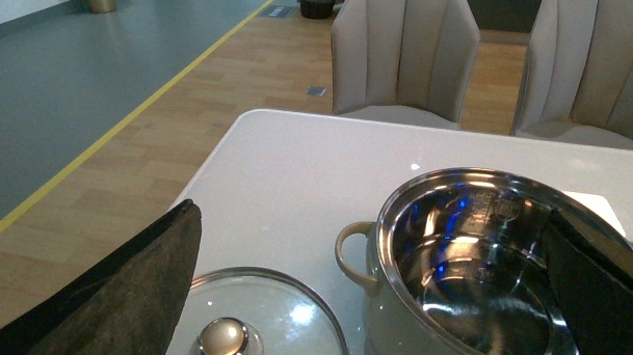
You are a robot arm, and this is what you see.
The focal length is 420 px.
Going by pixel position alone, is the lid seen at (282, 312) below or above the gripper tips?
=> below
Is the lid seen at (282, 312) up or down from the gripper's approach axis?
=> down
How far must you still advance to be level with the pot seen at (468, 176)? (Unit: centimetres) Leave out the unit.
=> 29.0
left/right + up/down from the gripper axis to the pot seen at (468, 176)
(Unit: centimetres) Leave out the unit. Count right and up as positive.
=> (14.1, -20.1)
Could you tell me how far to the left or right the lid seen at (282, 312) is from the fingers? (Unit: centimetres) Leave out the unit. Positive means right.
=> -6.5
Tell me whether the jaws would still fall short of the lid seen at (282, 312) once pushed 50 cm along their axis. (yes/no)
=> no
